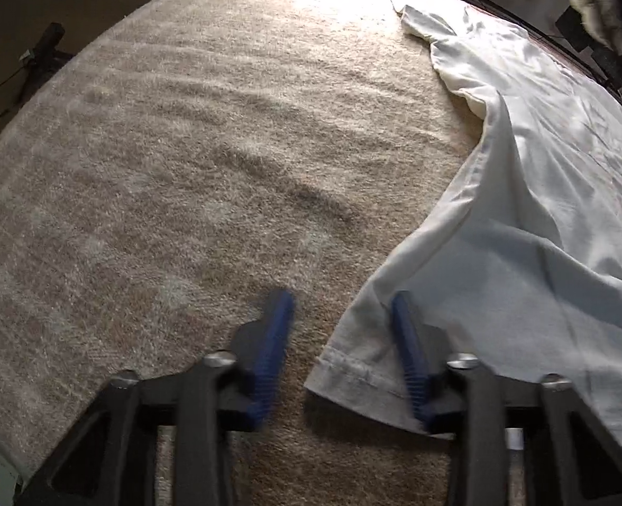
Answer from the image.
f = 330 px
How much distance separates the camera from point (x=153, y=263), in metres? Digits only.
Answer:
0.125
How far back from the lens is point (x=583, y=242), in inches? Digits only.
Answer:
6.3
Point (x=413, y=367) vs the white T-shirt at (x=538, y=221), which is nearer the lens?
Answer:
point (x=413, y=367)
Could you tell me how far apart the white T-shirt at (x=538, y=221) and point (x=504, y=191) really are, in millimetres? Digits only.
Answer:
32
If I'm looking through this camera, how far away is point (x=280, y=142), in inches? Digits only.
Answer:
6.4
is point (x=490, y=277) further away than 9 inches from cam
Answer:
No
